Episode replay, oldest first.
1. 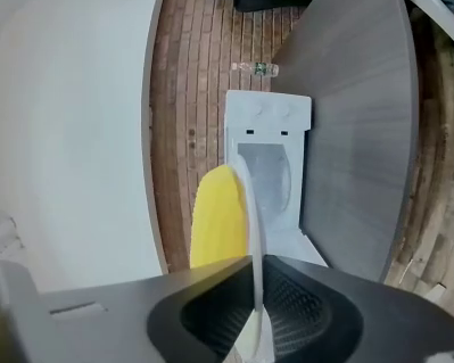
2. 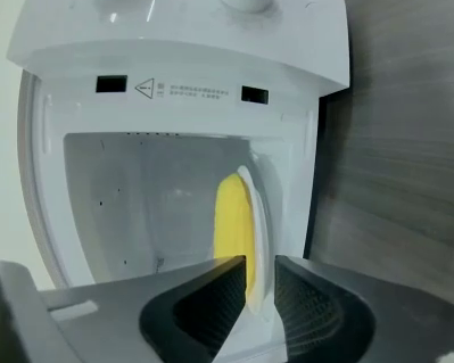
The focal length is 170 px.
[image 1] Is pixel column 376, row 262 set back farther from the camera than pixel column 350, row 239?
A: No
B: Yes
A: No

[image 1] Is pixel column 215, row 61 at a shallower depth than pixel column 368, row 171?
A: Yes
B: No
B: No

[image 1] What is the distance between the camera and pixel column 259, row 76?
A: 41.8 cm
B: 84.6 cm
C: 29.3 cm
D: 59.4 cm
B: 84.6 cm

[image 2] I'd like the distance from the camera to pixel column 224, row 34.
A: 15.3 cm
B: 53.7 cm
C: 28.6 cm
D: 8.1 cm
D: 8.1 cm

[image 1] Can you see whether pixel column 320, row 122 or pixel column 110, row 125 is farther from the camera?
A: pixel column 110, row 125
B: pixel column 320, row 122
A: pixel column 110, row 125

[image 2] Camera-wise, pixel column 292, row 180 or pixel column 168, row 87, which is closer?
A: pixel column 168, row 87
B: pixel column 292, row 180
A: pixel column 168, row 87

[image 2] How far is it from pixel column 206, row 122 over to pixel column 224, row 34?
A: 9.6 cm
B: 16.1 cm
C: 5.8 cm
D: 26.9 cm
C: 5.8 cm

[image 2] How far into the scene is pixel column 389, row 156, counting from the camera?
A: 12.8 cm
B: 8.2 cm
B: 8.2 cm

